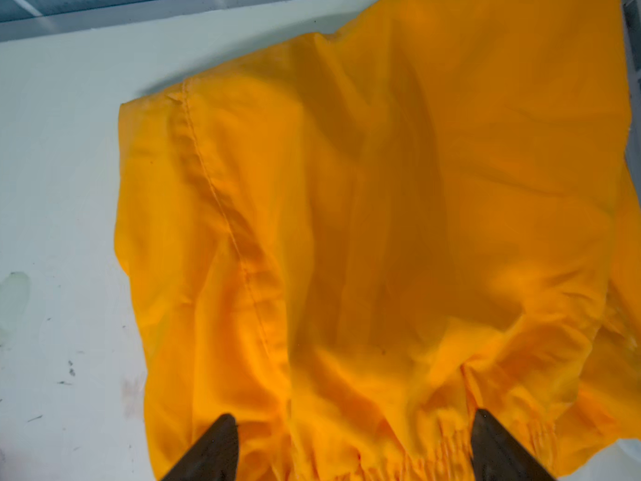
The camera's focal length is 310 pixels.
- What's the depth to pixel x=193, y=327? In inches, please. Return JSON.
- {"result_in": 5.7}
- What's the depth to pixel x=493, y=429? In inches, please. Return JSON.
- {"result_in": 3.0}
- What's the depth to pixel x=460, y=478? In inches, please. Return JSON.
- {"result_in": 5.3}
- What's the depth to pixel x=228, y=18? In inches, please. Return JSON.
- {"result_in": 8.3}
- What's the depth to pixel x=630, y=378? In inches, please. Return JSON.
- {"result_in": 5.5}
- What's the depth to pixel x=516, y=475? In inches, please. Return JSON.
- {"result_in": 2.5}
